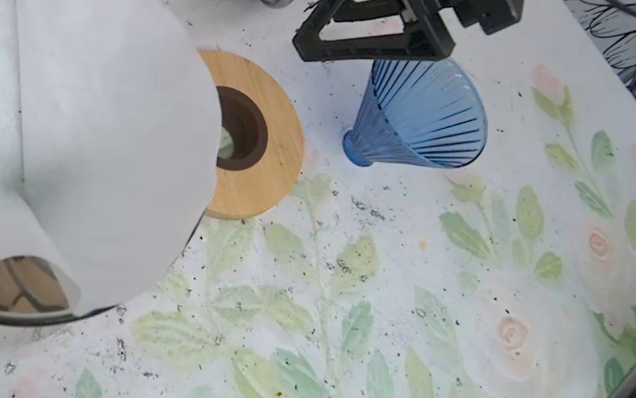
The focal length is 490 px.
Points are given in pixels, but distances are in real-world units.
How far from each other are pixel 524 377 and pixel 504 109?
235 millimetres

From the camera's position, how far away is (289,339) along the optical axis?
354 millimetres

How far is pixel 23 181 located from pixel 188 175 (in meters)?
0.088

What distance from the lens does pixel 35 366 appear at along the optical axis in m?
0.257

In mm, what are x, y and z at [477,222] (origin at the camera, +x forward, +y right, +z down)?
(487, 126, 16)

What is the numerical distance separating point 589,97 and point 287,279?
440 mm

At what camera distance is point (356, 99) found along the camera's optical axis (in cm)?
45.9

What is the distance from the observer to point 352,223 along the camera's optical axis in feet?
1.357

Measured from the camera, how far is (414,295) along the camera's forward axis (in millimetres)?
424

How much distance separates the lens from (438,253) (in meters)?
0.452

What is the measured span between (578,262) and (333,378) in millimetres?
282

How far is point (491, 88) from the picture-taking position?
56.0 centimetres

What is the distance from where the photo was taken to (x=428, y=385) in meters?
0.405

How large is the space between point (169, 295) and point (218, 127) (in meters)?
0.198

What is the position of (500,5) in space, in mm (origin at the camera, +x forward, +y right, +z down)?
(239, 73, -78)

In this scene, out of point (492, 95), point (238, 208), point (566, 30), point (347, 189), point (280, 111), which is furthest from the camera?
point (566, 30)

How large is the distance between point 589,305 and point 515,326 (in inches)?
3.71

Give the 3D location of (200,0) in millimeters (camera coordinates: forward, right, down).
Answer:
(401, -98, -157)

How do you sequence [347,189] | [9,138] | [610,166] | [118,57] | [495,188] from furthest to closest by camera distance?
1. [610,166]
2. [495,188]
3. [347,189]
4. [9,138]
5. [118,57]

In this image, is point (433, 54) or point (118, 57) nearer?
point (118, 57)

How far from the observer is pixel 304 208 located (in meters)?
0.393

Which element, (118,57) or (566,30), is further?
(566,30)
